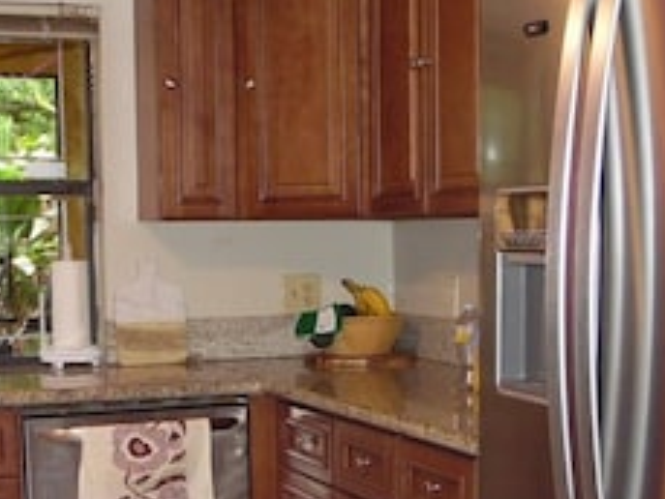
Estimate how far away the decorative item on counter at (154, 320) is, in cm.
450.0
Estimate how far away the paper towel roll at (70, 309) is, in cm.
444.5
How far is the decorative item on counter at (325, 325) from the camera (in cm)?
448.4
